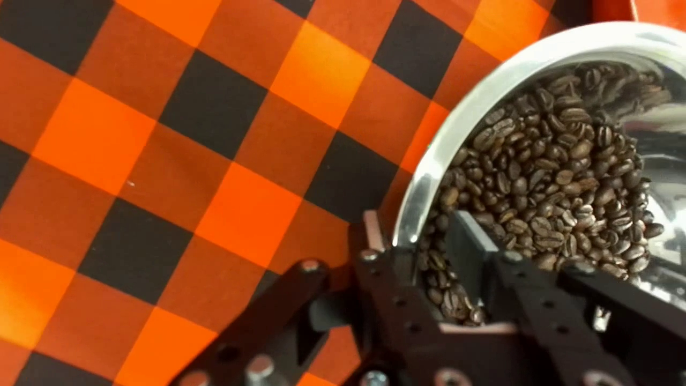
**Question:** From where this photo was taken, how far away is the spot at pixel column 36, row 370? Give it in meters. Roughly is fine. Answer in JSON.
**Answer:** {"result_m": 0.18}

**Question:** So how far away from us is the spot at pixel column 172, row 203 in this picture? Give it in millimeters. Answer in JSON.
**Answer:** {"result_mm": 192}

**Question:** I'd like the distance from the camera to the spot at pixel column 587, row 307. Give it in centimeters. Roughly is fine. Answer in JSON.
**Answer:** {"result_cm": 11}

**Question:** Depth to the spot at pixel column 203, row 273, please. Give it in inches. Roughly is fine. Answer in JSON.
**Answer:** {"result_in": 8}

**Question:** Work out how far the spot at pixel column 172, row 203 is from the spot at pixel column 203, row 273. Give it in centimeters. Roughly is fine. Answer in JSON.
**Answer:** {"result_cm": 4}

